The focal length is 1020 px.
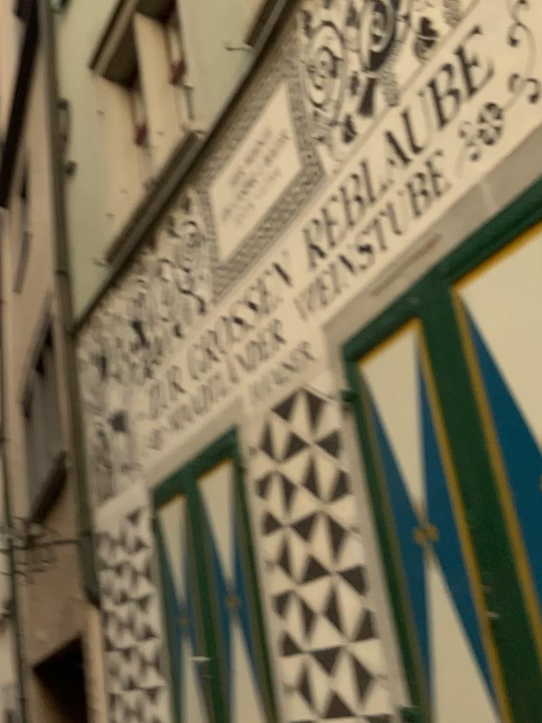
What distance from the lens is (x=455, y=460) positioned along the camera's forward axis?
330cm

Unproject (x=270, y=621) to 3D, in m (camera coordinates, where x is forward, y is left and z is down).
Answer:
(4.65, 0.00, 1.15)

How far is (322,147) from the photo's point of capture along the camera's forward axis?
13.6 ft

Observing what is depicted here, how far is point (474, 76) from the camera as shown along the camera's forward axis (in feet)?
10.3

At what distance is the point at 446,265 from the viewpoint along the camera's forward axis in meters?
3.32

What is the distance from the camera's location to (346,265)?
3969 millimetres

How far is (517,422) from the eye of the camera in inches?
117

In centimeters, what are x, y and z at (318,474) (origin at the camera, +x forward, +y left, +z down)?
(426, -19, 46)

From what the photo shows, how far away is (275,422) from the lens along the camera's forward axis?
182 inches

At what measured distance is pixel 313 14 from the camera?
418cm

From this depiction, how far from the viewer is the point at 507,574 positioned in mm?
3058

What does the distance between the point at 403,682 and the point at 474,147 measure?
1.86 metres

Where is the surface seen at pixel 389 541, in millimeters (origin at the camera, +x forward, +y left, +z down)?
(3730, -421, 637)
